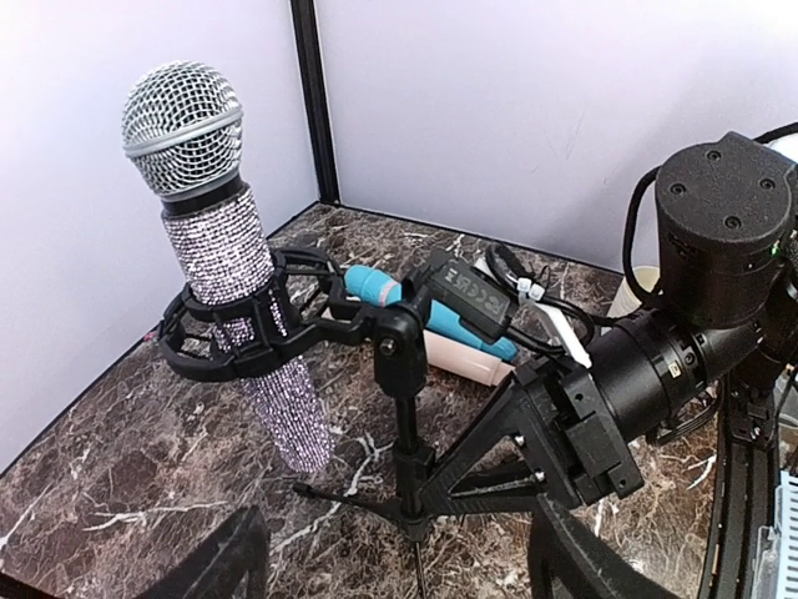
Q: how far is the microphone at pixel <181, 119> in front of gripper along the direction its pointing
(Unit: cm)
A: 9.0 cm
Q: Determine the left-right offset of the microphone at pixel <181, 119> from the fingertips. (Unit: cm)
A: left 8.0 cm
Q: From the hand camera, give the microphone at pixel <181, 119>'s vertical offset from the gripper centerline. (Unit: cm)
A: up 9.3 cm
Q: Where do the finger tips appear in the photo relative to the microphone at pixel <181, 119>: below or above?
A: below
